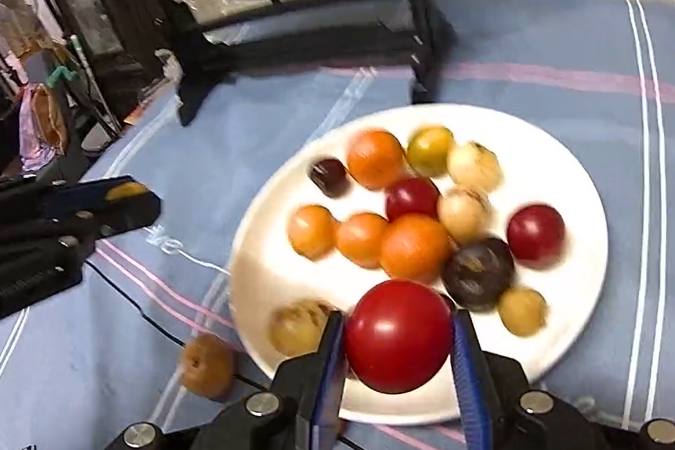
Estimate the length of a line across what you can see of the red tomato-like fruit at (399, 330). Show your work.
Real span ≈ 3.0 cm
Edge pixels: (390, 394), (407, 280)
Span in pixels = √((407 - 390)² + (394 - 280)²) = 115 px
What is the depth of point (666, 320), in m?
0.21
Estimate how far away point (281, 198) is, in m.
0.34
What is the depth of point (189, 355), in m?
0.26
